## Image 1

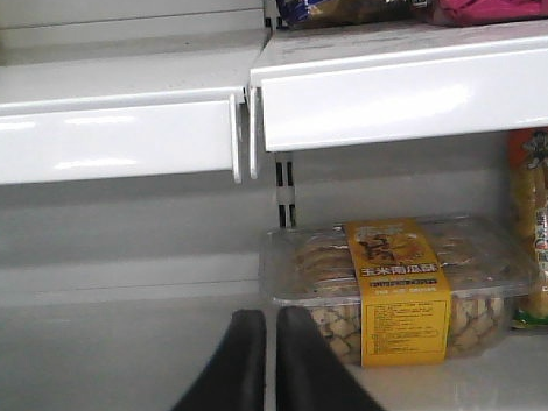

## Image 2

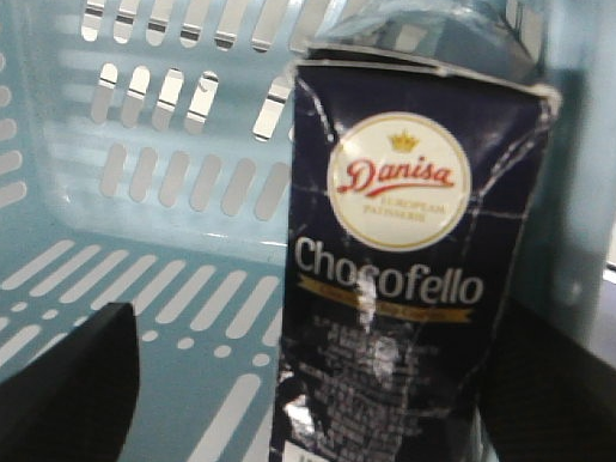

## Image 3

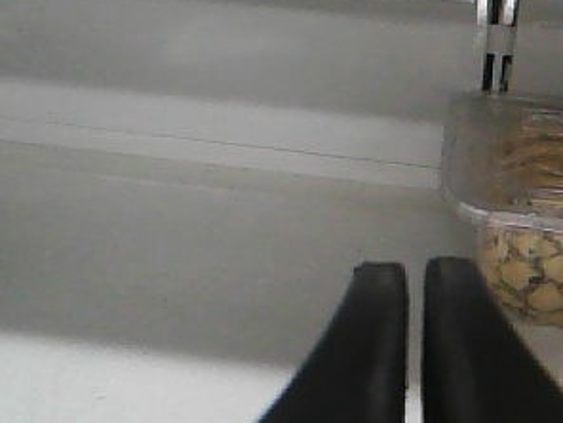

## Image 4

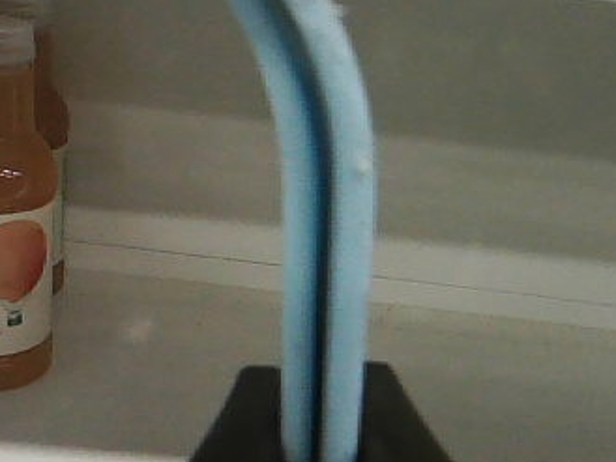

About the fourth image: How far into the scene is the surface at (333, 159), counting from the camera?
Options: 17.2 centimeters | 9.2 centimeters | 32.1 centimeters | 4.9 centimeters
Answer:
9.2 centimeters
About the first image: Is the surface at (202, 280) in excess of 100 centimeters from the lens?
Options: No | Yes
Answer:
No
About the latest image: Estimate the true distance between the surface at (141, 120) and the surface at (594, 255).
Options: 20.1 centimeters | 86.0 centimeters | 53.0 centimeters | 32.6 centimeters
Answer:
32.6 centimeters
